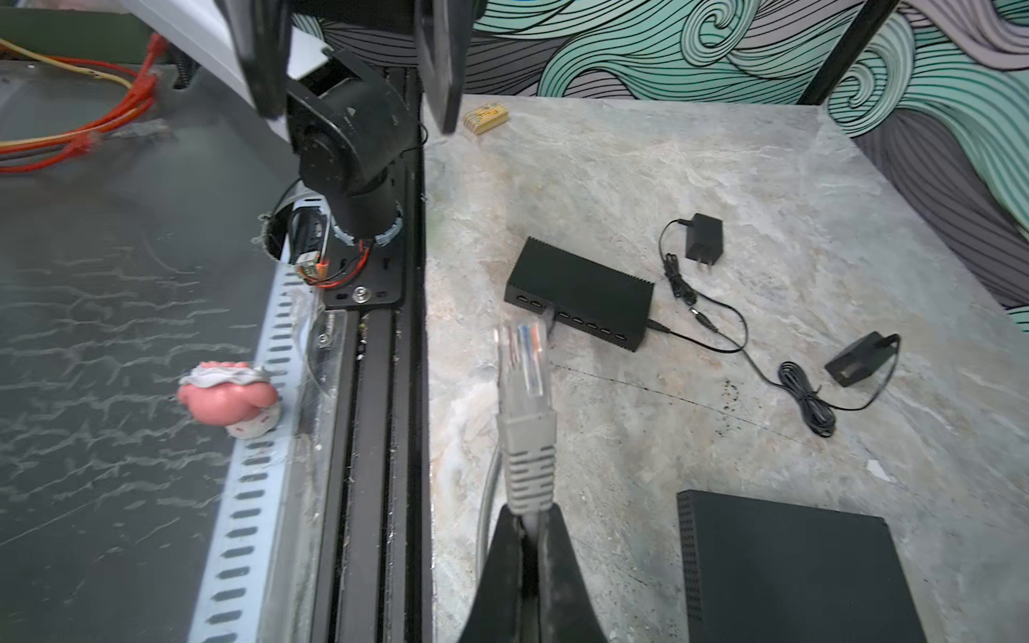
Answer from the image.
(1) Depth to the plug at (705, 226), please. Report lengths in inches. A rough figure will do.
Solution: 17 inches.
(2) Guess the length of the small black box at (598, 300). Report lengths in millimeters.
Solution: 137 millimeters or so.
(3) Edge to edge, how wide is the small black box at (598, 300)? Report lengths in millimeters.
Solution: It measures about 68 millimeters.
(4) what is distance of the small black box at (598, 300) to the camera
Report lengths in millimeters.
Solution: It's roughly 353 millimeters from the lens.
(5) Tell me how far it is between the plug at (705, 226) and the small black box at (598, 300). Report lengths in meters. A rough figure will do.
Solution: Looks like 0.18 meters.
